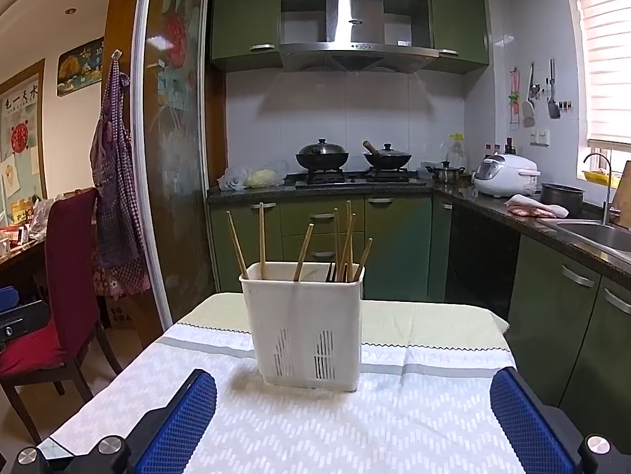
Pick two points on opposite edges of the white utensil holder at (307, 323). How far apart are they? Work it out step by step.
Physical size ≈ 13.7 cm
Edges: (250, 324), (361, 327)
Apparent size = √((361 − 250)² + (327 − 324)²) = 111 px
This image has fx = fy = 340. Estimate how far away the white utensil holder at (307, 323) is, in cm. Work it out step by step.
Depth = focal length × physical size / apparent size = 340 × 13.7 / 111 = 42.0 cm
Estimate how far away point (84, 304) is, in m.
1.072
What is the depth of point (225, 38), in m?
1.528
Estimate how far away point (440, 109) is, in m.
2.223
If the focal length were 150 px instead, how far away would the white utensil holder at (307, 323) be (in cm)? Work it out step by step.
Depth = focal length × physical size / apparent size = 150 × 13.7 / 111 = 18.5 cm
